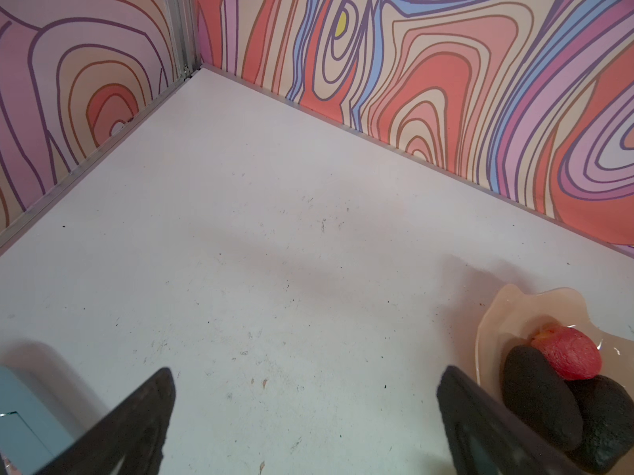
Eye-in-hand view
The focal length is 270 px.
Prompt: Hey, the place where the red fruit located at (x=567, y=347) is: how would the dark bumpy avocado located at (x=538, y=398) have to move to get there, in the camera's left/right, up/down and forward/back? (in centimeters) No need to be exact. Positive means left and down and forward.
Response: (-5, -4, 2)

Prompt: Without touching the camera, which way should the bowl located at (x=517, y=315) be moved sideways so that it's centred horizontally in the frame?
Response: left

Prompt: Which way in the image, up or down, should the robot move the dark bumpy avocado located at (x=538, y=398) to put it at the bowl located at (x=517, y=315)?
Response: up

